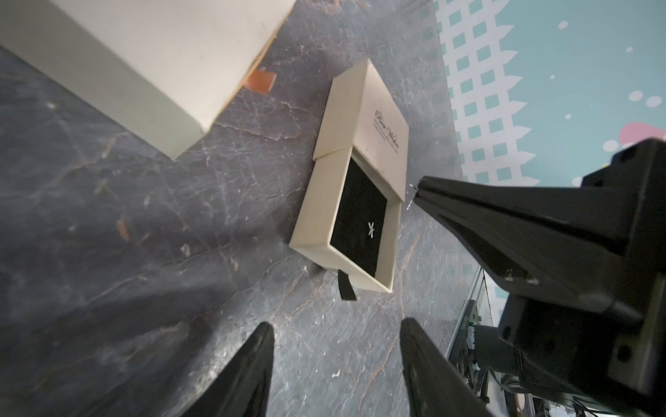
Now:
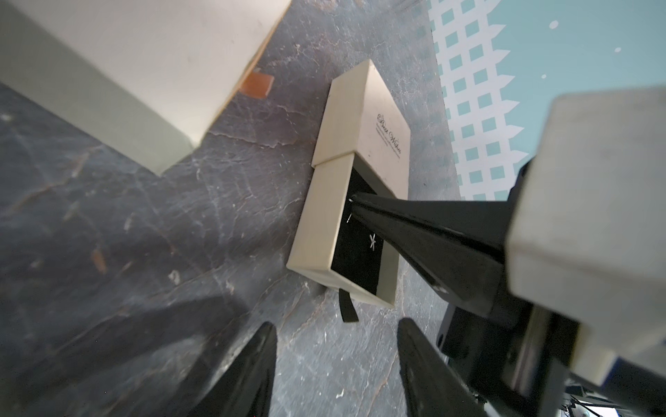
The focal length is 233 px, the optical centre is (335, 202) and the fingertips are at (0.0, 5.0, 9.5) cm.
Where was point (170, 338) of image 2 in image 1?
[181, 302]
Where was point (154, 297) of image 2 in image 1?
[168, 266]
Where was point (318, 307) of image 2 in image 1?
[316, 290]
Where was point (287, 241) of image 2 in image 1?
[287, 226]
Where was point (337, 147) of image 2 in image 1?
[336, 141]
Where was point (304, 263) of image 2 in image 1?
[306, 241]
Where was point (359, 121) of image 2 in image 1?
[357, 117]
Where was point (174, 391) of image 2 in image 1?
[183, 349]
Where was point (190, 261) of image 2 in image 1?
[200, 238]
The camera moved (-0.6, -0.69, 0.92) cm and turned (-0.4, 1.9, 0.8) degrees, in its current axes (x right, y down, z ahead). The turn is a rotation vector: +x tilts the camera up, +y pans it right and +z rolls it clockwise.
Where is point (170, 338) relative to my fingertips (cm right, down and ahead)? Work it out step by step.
In image 1: (181, 302)
Lens distortion: small
Without the rotation = (181, 302) rotated by (0.4, -1.9, -0.8) degrees = (172, 305)
Disparity in y = 305 − 338 = -33 px
Pixels from centre = 305 − 202 = 103 px
Depth = (focal length × move down − pixels from centre × move ahead) ÷ disparity = (233 × (-0.69) − 103 × 0.92) ÷ (-33) = (-160.77 − 94.76) ÷ (-33) = -255.53 ÷ (-33) = 7.7 cm
Right of the camera ≈ -5.5 cm
Down from the camera ≈ 4.3 cm
Offset = (right, down, depth) − fingertips = (-5.5, 4.3, 7.7) − (0.0, 5.0, 9.5) = (-5.5, -0.7, -1.8) cm
Between the fingers? no
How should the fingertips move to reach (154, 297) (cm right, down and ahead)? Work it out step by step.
In image 1: (168, 266)
Lens distortion: small
Without the rotation = (168, 266) rotated by (0.4, -1.9, -0.8) degrees = (157, 268)
Disparity in y = 268 − 297 = -29 px
Pixels from centre = 268 − 202 = 66 px
Depth = (focal length × move down − pixels from centre × move ahead) ÷ disparity = (233 × (-0.69) − 66 × 0.92) ÷ (-29) = (-160.77 − 60.72) ÷ (-29) = -221.49 ÷ (-29) = 7.6 cm
Right of the camera ≈ -6.0 cm
Down from the camera ≈ 2.9 cm
Offset = (right, down, depth) − fingertips = (-6.0, 2.9, 7.6) − (0.0, 5.0, 9.5) = (-6.0, -2.1, -1.9) cm
Between the fingers? no
